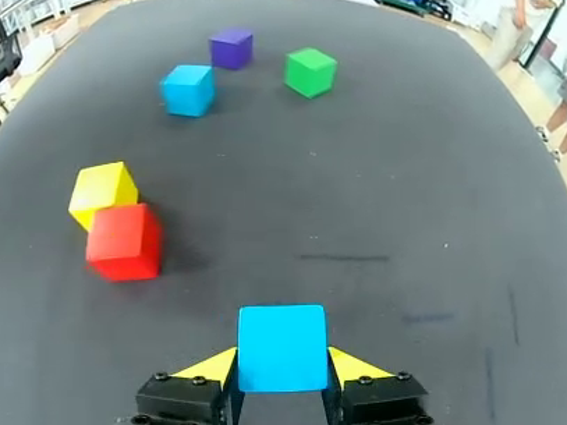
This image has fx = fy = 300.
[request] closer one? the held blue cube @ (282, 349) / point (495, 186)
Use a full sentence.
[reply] Between the held blue cube @ (282, 349) and point (495, 186), the lens is nearest to the held blue cube @ (282, 349).
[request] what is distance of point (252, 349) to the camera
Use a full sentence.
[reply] In camera coordinates, point (252, 349) has a depth of 0.092 m.
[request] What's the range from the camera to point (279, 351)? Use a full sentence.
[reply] In camera coordinates, point (279, 351) has a depth of 0.091 m.
